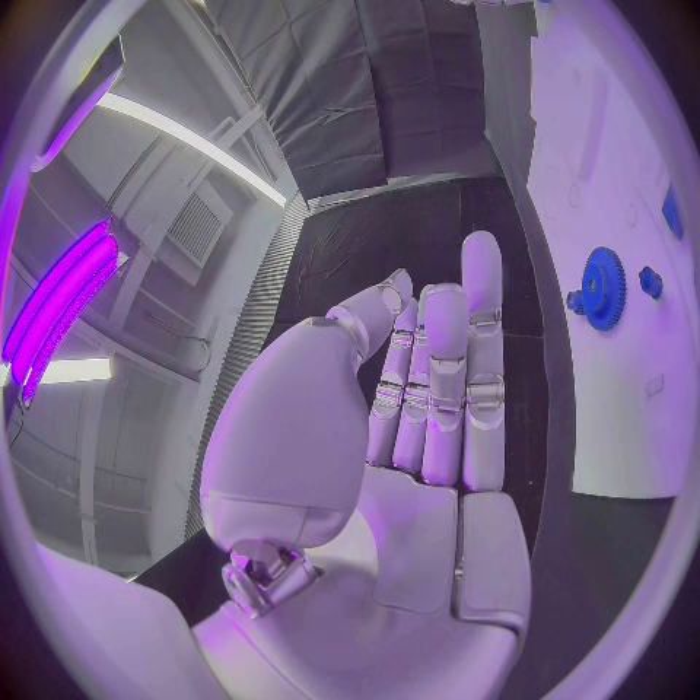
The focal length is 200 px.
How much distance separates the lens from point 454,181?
91.6cm

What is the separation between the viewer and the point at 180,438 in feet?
3.673

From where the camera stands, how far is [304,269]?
1.184m

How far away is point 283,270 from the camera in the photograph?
128.0cm

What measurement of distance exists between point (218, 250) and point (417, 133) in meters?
1.851

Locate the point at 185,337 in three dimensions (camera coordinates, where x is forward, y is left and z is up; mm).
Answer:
(1384, 1475, 100)

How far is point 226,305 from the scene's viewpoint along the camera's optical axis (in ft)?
4.603

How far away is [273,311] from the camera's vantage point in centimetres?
116.8

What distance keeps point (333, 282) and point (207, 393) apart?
3.468 ft

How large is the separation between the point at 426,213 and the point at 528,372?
78.9 centimetres

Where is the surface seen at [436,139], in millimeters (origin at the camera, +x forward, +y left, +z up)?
(797, -457, 935)

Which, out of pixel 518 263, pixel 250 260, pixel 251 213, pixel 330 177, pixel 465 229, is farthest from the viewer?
pixel 251 213

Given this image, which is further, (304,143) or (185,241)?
(185,241)

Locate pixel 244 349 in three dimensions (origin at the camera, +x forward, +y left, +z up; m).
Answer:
(1.163, 0.700, 0.013)

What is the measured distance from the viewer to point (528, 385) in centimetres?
53.8

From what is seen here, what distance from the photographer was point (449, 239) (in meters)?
0.817

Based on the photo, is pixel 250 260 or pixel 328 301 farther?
pixel 250 260

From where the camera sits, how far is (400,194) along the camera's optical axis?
106.3cm

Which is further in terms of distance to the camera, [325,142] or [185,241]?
[185,241]

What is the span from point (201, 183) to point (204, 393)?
156.5 cm

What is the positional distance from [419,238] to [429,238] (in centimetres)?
5.2

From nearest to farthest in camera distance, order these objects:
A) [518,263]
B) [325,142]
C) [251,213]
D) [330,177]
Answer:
[518,263], [325,142], [330,177], [251,213]

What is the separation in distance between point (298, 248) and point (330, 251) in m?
0.318
